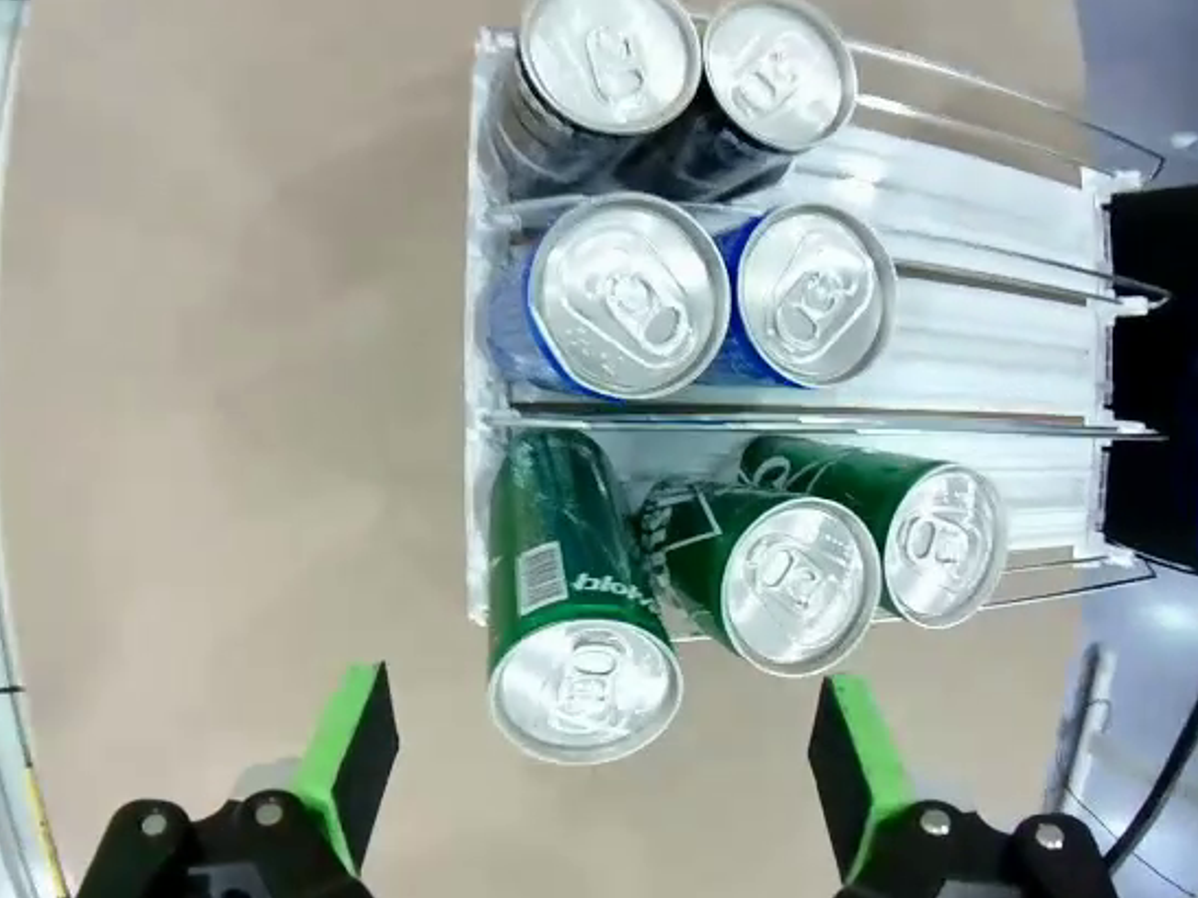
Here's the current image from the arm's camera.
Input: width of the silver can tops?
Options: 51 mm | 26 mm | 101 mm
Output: 51 mm
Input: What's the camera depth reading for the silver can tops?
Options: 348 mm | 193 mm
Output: 193 mm
